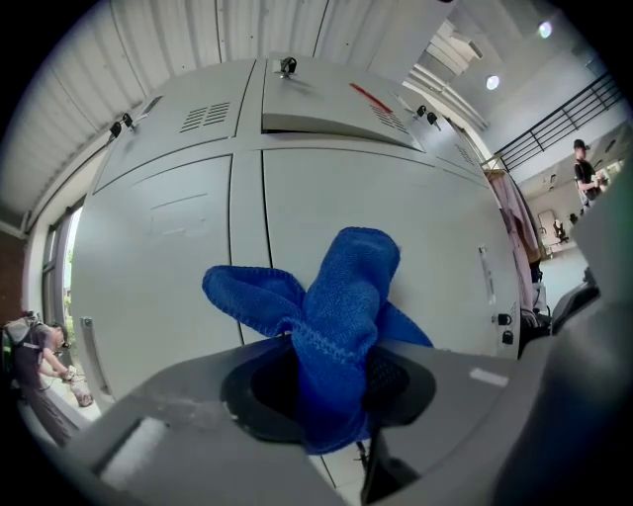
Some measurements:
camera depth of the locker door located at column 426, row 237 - 15 cm
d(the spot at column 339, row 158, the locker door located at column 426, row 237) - 13 cm
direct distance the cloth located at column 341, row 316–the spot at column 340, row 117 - 22 cm
